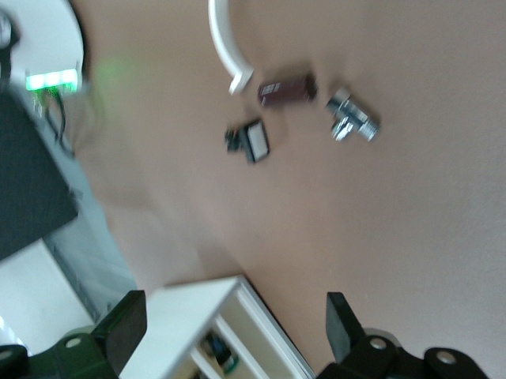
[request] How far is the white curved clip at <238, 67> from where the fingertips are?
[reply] 28.2 cm
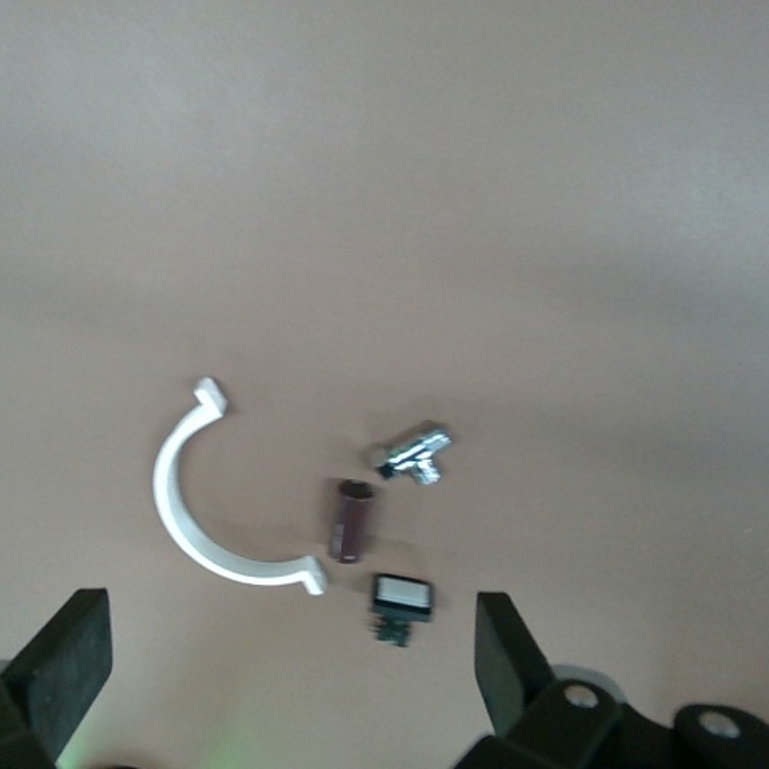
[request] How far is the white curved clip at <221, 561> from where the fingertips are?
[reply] 37.7 cm
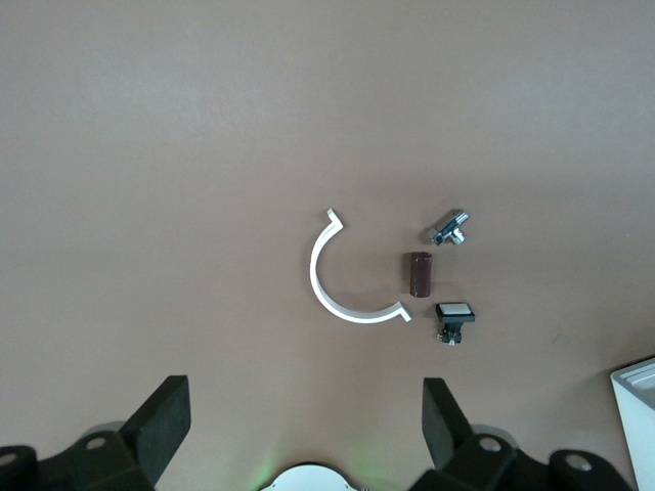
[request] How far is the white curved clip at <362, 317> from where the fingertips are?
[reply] 42.9 cm
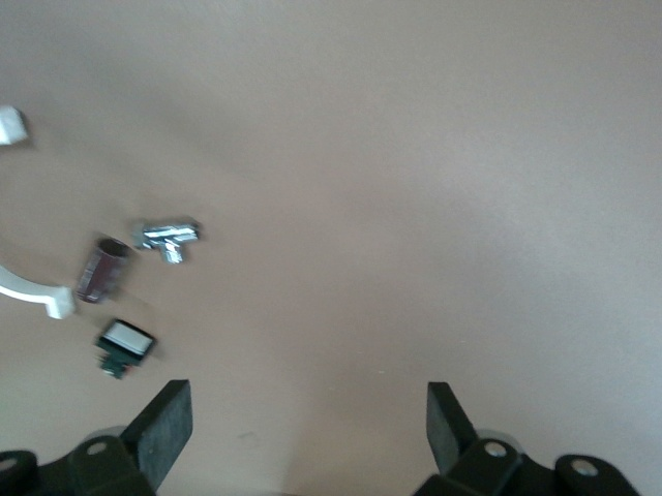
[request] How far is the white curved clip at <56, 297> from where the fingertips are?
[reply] 35.5 cm
